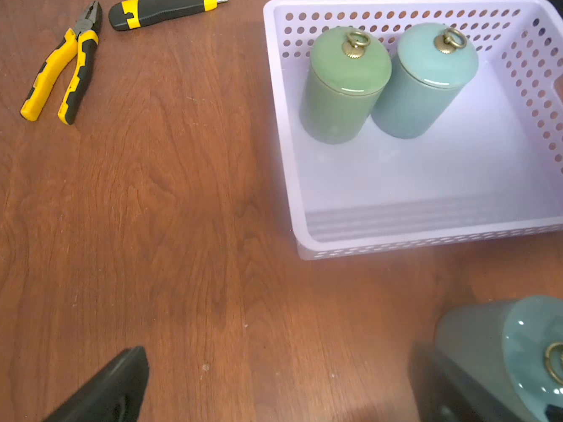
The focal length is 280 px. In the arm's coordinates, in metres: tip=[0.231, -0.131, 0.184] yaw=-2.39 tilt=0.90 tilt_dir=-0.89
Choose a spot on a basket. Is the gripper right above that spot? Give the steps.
Basket: pixel (504, 171)
Where the gripper would land: (264, 340)
Offset right in the picture ≈ 0.281 m
Offset up in the picture ≈ 0.167 m
Picture right, in the arm's axes = (cos(yaw), sin(yaw)) = (cos(-2.39), sin(-2.39)) = (-0.731, -0.683)
Picture up, in the arm's axes = (-sin(yaw), cos(yaw)) = (0.683, -0.731)
Move = offset right · picture right + offset up · picture up = 0.281 · (-0.731, -0.683) + 0.167 · (0.683, -0.731) = (-0.091, -0.314) m
New position = tip + move = (0.231, -0.131) + (-0.091, -0.314) = (0.140, -0.445) m
Length of the move = √((-0.091)² + (-0.314)²) = 0.327 m
Lined up (within 0.02 m)? 0.327 ≥ 0.02, so no
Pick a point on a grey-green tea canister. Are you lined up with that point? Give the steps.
Grey-green tea canister: pixel (350, 71)
Where the gripper would land: (264, 340)
Offset right in the picture ≈ 0.071 m
Offset up in the picture ≈ 0.210 m
Picture right, in the arm's axes = (cos(yaw), sin(yaw)) = (cos(-2.39), sin(-2.39)) = (-0.731, -0.683)
Picture up, in the arm's axes = (-sin(yaw), cos(yaw)) = (0.683, -0.731)
Move = offset right · picture right + offset up · picture up = 0.071 · (-0.731, -0.683) + 0.210 · (0.683, -0.731) = (0.092, -0.202) m
New position = tip + move = (0.231, -0.131) + (0.092, -0.202) = (0.323, -0.333) m
Length of the move = √(0.092² + (-0.202)²) = 0.222 m
Lined up (within 0.02 m)? 0.222 ≥ 0.02, so no
